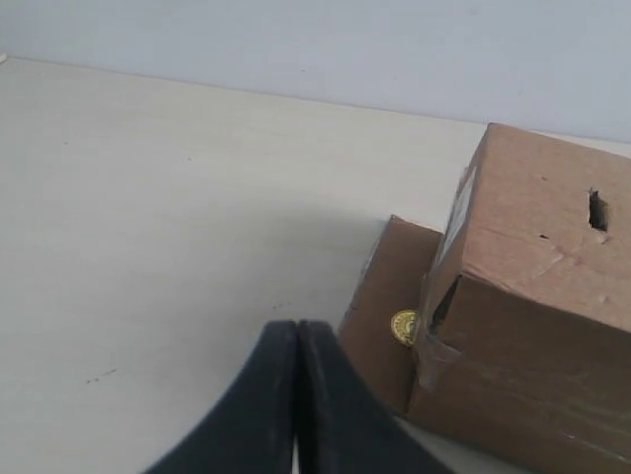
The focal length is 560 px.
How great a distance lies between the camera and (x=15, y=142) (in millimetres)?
510

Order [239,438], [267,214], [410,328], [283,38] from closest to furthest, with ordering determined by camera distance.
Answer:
1. [239,438]
2. [410,328]
3. [267,214]
4. [283,38]

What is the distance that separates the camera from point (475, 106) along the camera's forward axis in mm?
671

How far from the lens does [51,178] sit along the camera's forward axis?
472mm

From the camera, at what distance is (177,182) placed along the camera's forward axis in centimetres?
49.2

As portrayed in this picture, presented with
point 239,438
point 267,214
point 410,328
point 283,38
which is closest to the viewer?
point 239,438

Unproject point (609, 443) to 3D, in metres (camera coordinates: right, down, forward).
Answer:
(0.134, 0.094, 0.269)

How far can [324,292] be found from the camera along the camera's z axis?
0.403 metres

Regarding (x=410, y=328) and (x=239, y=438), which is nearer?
(x=239, y=438)

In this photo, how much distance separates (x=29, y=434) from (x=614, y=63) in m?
0.655

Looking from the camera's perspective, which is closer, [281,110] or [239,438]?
[239,438]

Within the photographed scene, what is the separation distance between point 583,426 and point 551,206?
11.4 cm

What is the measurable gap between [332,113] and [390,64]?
86 millimetres

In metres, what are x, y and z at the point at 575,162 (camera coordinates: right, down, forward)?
(0.169, -0.049, 0.373)

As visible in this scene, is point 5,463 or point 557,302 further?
point 5,463

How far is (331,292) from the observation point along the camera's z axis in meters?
0.404

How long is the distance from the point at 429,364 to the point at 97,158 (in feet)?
1.167

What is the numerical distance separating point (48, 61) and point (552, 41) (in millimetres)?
578

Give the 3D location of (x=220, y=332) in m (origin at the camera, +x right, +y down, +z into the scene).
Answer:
(-0.061, 0.061, 0.362)

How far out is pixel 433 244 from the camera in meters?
0.459

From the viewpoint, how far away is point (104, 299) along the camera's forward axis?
37.1 cm

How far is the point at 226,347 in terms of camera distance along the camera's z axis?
353 millimetres

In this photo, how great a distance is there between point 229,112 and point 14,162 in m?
0.226
